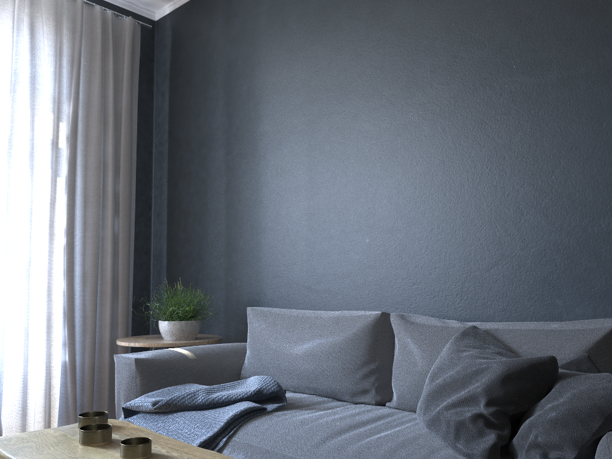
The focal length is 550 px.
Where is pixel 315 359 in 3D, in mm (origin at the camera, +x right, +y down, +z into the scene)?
(40, 565, 2359)

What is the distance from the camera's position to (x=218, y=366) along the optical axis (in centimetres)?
269

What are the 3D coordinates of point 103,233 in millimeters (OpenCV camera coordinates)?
(-1328, 27, 3573)

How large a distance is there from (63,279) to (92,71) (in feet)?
4.50

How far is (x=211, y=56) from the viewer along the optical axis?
370 cm

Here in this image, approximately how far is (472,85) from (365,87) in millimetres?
590

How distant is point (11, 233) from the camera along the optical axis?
10.3 feet

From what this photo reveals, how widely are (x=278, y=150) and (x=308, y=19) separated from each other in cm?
75

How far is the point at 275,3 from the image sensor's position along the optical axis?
3.30 metres

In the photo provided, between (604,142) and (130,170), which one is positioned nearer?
(604,142)

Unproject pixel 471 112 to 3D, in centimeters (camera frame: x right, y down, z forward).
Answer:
(72, -51, 238)

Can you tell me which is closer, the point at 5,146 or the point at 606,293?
the point at 606,293

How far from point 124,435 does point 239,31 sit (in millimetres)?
2835

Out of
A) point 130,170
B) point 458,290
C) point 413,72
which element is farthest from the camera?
point 130,170

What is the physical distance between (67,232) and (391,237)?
80.0 inches

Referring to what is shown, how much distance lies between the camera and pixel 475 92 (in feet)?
7.81

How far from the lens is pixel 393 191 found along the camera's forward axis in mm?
2627

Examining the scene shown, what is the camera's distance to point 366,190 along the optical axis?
2.74 meters

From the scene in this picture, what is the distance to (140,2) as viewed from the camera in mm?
4052

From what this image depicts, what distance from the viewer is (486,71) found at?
2.35 meters

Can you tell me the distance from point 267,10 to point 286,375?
7.17ft

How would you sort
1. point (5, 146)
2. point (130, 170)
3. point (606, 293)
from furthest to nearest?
point (130, 170)
point (5, 146)
point (606, 293)
